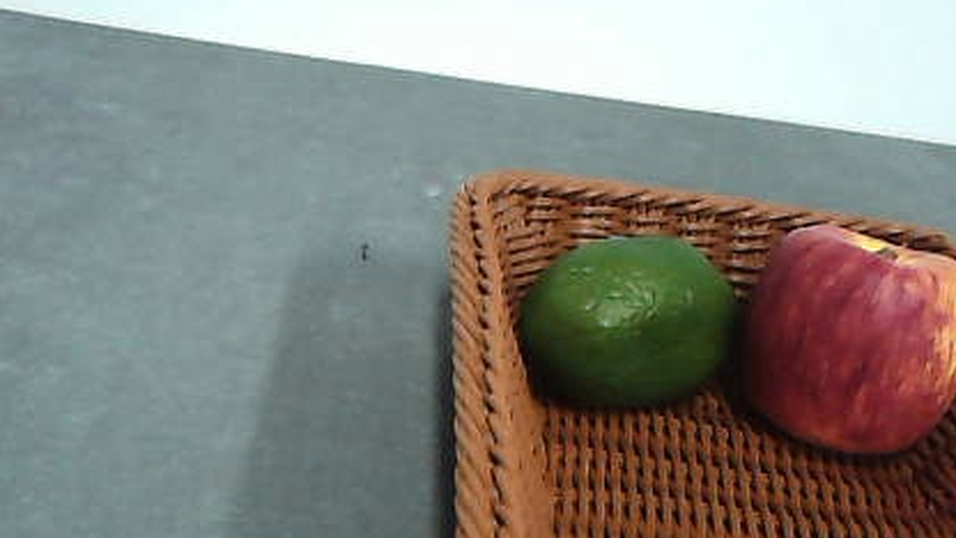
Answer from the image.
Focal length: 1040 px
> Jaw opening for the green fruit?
~2.8 inches.
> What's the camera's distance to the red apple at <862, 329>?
~12.7 inches.
